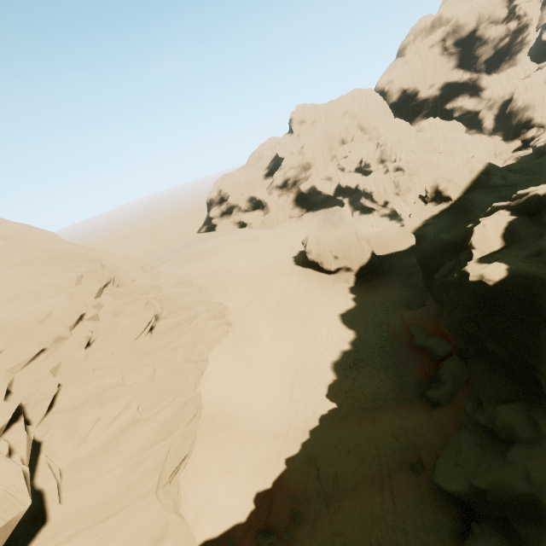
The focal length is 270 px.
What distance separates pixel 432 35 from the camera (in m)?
79.8

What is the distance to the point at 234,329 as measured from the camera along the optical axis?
82.8 feet

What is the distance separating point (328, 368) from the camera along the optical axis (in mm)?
22312

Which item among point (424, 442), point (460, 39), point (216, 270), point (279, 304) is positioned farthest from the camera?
point (460, 39)

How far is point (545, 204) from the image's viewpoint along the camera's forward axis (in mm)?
12930

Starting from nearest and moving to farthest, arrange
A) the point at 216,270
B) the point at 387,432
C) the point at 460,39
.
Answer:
the point at 387,432 → the point at 216,270 → the point at 460,39

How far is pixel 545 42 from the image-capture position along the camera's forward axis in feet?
259

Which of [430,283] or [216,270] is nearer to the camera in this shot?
[430,283]

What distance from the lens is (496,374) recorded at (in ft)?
40.9

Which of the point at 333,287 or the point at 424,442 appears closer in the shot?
the point at 424,442

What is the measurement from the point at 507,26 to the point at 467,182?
7729cm

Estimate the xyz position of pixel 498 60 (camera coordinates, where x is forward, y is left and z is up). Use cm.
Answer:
(7088, -5858, 5504)

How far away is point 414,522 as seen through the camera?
10867 mm

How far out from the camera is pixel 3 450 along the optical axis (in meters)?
6.78

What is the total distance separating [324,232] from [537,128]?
7755cm

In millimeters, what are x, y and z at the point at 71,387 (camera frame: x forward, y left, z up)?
(11828, 8742, -4972)

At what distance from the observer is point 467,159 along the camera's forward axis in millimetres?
63750

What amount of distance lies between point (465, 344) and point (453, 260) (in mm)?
5823

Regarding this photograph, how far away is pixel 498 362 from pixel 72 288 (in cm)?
2150

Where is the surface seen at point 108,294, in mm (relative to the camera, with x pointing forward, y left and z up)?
(18062, 10866, -1439)

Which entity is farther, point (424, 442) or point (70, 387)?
point (424, 442)

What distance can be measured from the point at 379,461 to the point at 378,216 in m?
43.5

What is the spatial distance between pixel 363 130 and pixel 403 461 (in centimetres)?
7664
